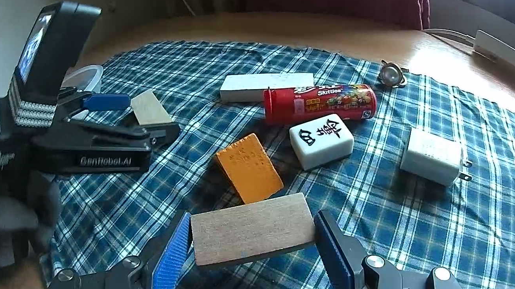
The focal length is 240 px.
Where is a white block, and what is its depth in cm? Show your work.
Location: (320, 141)
Opposite edges: (314, 119), (330, 161)
Size in the image = √((330 - 314)² + (161 - 119)²) = 45 px
Actual size ≈ 3.2 cm
Depth = focal length · actual size / size in the image = 240 · 3.2 / 45 = 17.1 cm
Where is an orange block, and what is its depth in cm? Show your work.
Location: (244, 160)
Opposite edges: (231, 181), (269, 159)
Size in the image = √((269 - 231)² + (181 - 159)²) = 44 px
Actual size ≈ 2.9 cm
Depth = focal length · actual size / size in the image = 240 · 2.9 / 44 = 15.8 cm
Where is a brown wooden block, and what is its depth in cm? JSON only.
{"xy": [252, 231], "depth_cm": 11.0}
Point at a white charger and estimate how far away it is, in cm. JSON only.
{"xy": [431, 157], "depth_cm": 13.0}
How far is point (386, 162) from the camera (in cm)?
15.9
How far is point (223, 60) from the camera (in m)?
0.309
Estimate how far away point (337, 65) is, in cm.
25.8
